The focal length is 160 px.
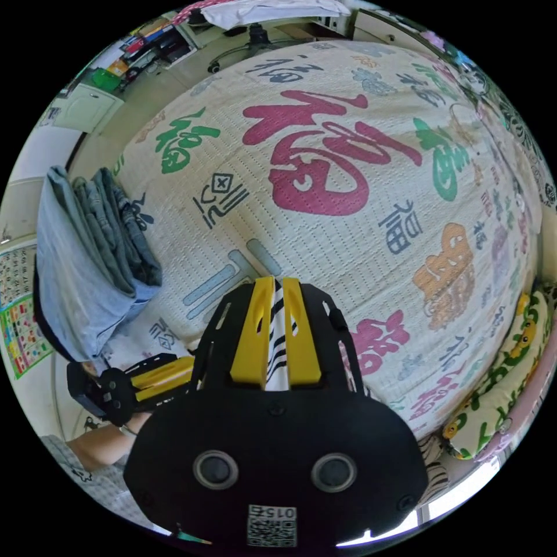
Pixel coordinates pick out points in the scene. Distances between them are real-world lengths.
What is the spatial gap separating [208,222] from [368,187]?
23.5 cm

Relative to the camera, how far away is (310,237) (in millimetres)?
215

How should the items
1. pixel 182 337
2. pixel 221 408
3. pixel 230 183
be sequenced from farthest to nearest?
pixel 182 337 > pixel 230 183 > pixel 221 408

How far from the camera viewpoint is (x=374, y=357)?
0.27m

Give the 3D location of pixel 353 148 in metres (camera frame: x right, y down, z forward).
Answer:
(0.103, -0.190, 0.170)

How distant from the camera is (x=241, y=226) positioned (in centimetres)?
21.5

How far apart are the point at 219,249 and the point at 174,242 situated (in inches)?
3.46

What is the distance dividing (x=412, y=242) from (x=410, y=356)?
236mm

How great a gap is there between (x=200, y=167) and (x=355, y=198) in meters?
0.24

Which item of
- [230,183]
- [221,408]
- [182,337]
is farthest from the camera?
[182,337]

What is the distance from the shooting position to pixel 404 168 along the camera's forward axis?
0.17 meters

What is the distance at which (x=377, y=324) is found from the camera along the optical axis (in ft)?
0.81

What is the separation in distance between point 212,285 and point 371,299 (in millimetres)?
254

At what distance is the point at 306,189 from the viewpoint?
0.629ft

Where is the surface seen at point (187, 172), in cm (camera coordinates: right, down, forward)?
(-15.0, -18.0, 20.1)

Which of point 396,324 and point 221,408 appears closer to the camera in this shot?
point 221,408

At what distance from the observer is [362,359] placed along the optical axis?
0.27 meters

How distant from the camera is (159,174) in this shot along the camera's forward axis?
205 mm

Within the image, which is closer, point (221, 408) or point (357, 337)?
point (221, 408)

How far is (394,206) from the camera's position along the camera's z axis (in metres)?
0.19

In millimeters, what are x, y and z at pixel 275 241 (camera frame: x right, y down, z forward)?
(-7, -59, 219)

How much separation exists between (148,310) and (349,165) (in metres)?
0.44

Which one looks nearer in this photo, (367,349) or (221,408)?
(221,408)
